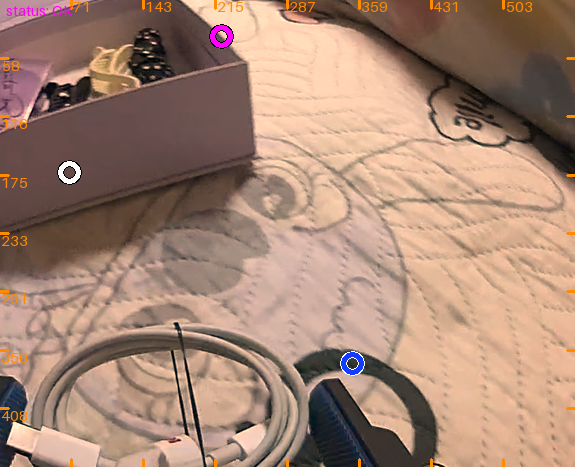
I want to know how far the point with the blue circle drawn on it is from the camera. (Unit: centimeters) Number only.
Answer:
17
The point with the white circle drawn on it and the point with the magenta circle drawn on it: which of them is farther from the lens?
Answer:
point with the magenta circle drawn on it
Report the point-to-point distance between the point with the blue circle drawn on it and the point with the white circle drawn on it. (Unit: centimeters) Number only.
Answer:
16
